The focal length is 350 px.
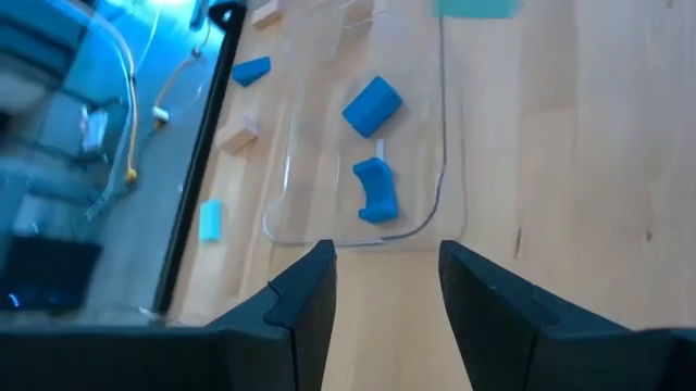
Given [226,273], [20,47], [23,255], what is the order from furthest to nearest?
[20,47] → [23,255] → [226,273]

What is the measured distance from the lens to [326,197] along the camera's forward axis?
43.2 cm

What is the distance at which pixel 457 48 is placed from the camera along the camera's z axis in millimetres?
398

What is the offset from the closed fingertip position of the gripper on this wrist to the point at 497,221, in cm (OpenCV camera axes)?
(12.3, 0.1, 21.0)

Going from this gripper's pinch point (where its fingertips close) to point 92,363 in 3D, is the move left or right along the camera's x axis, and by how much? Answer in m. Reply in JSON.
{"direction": "left", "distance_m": 0.037}

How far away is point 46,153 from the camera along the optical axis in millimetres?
2859

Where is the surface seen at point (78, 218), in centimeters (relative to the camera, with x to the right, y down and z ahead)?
(-203.3, 14.6, 260.3)

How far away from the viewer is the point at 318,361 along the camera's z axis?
81mm

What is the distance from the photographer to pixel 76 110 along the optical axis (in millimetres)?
3121

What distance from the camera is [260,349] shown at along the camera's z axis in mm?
45

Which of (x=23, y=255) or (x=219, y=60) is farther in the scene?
(x=23, y=255)

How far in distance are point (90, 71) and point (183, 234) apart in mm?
3604

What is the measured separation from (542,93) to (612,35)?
75 millimetres

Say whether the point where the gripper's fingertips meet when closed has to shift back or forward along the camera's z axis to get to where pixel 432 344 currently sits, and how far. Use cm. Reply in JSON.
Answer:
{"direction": "forward", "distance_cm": 20.7}

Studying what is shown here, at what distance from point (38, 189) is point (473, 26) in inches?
136.40

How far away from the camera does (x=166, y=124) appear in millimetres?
2311

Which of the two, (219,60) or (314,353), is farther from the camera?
(219,60)

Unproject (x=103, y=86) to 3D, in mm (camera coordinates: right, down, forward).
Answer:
(-2135, -979, 3011)

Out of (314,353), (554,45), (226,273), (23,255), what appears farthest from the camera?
(23,255)

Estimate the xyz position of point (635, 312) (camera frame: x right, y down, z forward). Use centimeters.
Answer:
(20.5, 8.1, 25.1)

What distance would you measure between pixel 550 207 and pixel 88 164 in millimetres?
3383

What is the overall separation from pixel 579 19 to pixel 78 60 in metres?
4.147

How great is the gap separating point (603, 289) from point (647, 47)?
210 millimetres

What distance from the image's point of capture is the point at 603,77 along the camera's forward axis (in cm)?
30.8

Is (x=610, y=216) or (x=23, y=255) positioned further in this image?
(x=23, y=255)

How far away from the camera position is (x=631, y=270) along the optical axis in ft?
0.850

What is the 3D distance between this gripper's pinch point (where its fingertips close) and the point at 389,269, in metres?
0.259
